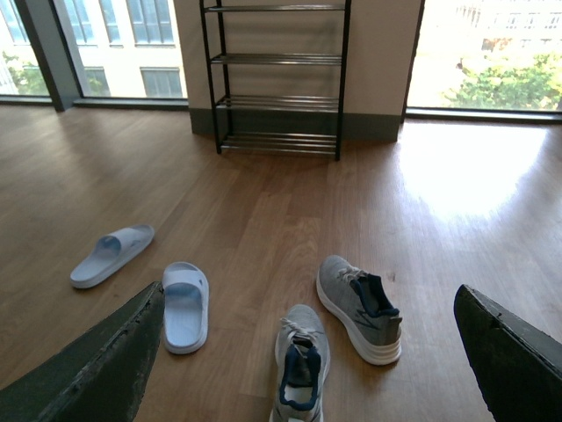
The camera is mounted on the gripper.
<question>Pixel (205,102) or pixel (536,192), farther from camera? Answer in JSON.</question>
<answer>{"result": "pixel (205,102)"}</answer>
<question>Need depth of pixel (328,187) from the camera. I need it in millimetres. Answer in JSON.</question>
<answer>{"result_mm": 1195}</answer>
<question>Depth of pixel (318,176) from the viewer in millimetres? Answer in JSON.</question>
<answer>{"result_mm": 1268}</answer>
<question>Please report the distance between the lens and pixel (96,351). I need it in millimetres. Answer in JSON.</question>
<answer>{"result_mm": 70}</answer>
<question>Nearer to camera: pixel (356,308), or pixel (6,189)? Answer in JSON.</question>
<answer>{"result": "pixel (356,308)"}</answer>
